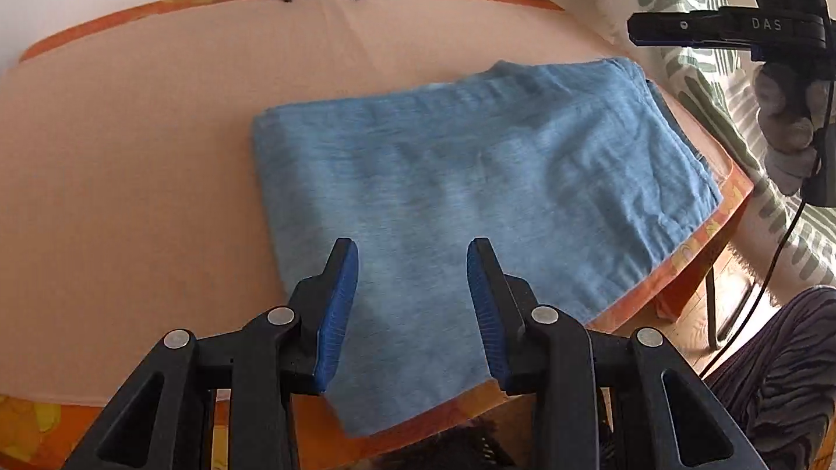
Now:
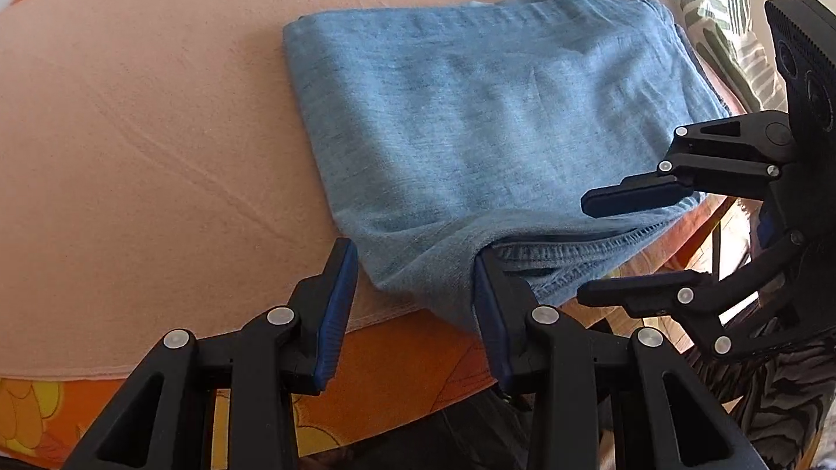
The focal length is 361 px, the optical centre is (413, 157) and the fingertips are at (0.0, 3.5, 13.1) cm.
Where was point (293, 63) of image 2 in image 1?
[258, 154]
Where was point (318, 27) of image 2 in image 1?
[280, 121]
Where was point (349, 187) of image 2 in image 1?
[295, 266]
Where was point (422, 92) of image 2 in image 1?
[367, 181]
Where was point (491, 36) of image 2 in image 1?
[443, 119]
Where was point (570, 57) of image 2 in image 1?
[520, 135]
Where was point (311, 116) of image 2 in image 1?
[270, 204]
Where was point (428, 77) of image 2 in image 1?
[375, 166]
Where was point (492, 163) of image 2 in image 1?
[428, 246]
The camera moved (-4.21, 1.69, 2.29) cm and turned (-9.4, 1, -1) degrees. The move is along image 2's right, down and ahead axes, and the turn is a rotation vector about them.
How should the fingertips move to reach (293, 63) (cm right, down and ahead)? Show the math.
Match in image 1: (258, 154)
Lens distortion: too large to triangulate
Estimated depth ~ 21.7 cm
Right of the camera ~ -7.7 cm
Down from the camera ~ -6.0 cm
From the fingertips = (right, down, depth) - fingertips = (-7.7, -6.0, 21.7) - (0.0, 3.5, 13.1) = (-7.7, -9.5, 8.6) cm
Between the fingers? no
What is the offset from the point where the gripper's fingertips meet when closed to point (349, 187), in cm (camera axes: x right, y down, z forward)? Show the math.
Match in image 1: (295, 266)
Lens distortion: too large to triangulate
Estimated depth ~ 17.4 cm
Right of the camera = (x - centre x) * depth / focal length = (349 - 413) * 17.4 / 361 = -3.1 cm
Down from the camera = (y - centre y) * depth / focal length = (187 - 157) * 17.4 / 361 = 1.4 cm
From the fingertips = (right, down, depth) - fingertips = (-3.1, 1.4, 17.4) - (0.0, 3.5, 13.1) = (-3.1, -2.1, 4.3) cm
Between the fingers? no
